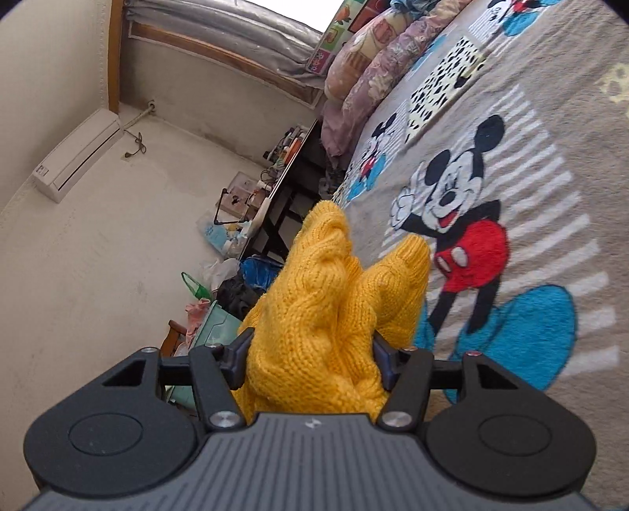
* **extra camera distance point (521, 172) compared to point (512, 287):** 33 mm
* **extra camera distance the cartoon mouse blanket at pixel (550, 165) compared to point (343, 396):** 88 mm
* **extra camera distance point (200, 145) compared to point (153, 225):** 394 mm
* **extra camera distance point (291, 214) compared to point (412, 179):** 1758 mm
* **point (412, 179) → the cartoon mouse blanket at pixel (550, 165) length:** 285 mm
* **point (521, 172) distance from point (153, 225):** 1978 mm
